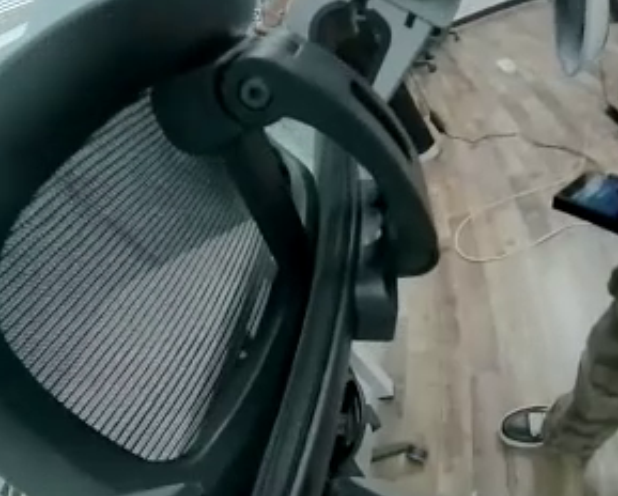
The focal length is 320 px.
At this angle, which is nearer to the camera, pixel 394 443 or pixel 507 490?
pixel 507 490

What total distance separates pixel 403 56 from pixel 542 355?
3.147 ft

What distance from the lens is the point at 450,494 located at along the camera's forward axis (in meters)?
0.668

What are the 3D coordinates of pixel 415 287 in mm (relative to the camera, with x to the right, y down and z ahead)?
(420, 144, 1248)

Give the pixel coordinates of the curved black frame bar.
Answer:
[315, 341]

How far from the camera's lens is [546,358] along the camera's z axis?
0.810m

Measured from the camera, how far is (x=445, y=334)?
103.9 centimetres

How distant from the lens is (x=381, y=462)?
82.1 centimetres

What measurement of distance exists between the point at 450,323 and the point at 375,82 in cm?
100.1

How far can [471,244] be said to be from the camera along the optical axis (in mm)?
1254

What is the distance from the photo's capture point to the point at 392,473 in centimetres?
78.2

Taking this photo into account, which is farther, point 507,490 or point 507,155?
point 507,155

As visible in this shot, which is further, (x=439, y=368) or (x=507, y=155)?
(x=507, y=155)

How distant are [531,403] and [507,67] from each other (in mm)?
2355

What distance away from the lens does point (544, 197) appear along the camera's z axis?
1215 mm

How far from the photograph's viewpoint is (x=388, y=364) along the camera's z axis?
1066mm

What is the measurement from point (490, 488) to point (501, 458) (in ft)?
0.279

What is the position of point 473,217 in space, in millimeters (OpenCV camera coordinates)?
(696, -151, 1348)
